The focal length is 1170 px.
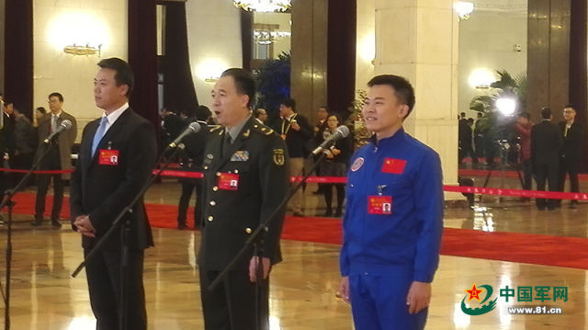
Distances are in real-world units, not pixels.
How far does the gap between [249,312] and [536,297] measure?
171 inches

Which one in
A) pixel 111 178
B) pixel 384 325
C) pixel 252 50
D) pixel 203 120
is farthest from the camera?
pixel 252 50

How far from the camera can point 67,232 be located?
14484mm

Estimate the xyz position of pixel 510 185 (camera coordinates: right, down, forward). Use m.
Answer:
(4.48, 0.42, 24.11)

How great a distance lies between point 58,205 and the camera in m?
15.3

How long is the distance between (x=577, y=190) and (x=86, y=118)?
31.2ft

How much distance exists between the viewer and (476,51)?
122ft

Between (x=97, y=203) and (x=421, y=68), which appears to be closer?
(x=97, y=203)

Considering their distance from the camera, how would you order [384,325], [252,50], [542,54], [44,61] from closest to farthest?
[384,325] → [44,61] → [542,54] → [252,50]

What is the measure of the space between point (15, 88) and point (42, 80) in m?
0.55

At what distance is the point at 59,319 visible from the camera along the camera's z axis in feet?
26.7

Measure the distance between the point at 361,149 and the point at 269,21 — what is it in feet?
107

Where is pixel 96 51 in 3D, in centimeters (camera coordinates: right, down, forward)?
(-391, -223, 2298)

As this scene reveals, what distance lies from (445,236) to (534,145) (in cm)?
570

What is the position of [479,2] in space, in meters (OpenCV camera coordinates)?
(5.87, -5.15, 36.94)

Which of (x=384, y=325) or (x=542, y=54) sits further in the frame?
(x=542, y=54)

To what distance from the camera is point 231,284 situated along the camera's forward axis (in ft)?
18.0

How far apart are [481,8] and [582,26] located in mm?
10222

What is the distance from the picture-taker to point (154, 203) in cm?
1900

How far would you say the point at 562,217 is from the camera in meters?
17.1

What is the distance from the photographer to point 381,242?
184 inches

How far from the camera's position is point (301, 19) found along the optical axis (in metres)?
24.8

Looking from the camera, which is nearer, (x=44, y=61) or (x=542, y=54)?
(x=44, y=61)
